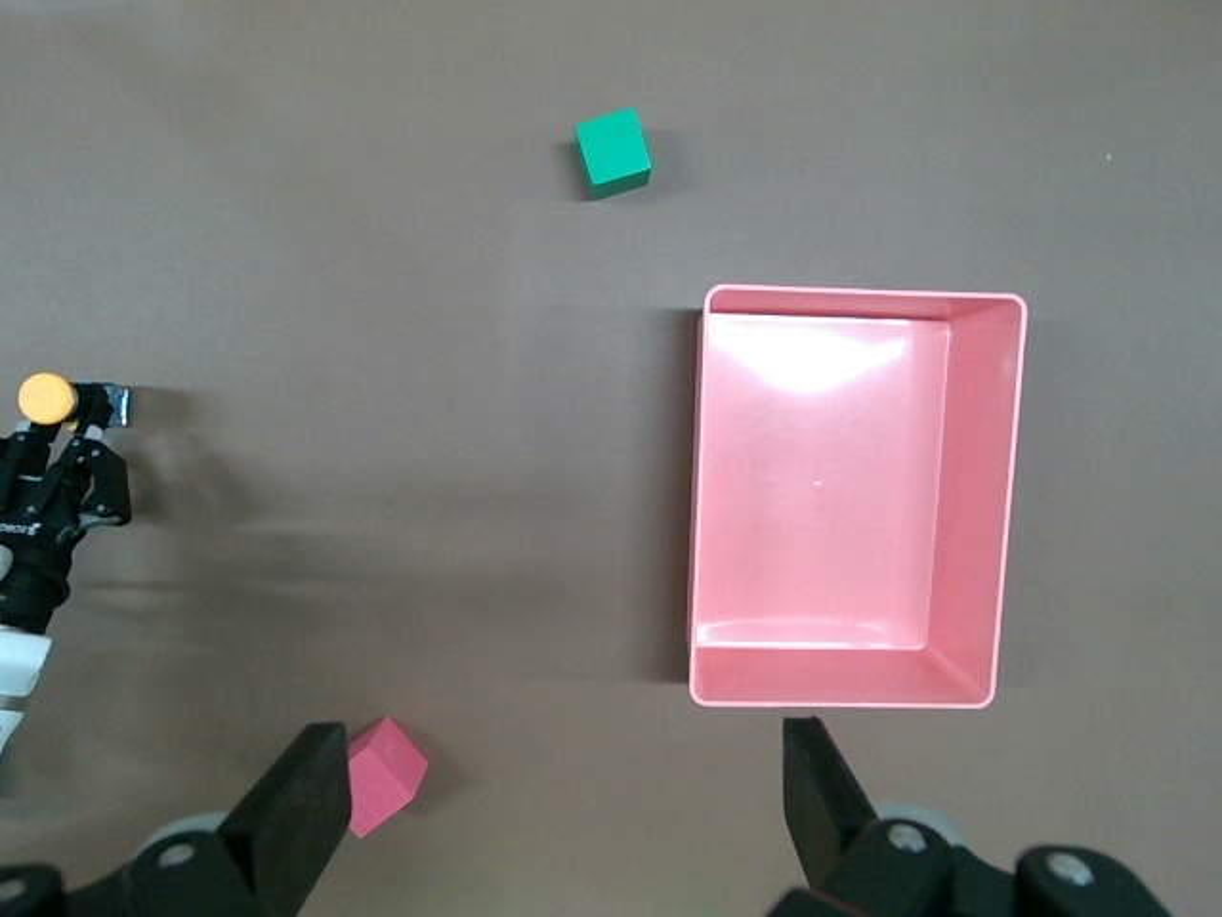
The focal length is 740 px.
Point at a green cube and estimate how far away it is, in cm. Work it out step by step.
Location: (613, 148)
Edge pixels: (603, 115), (624, 190)
Span in the image = √((624 − 603)² + (190 − 115)²) = 78 px
True span ≈ 5.9 cm
Distance = focal length × true span / span in the image = 740 × 5.9 / 78 = 56.0 cm
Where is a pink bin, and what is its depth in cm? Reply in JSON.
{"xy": [860, 409], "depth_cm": 65.1}
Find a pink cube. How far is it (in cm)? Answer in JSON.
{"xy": [388, 765], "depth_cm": 61.5}
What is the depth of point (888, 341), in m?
0.644
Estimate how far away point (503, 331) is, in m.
0.637
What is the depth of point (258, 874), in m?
0.112
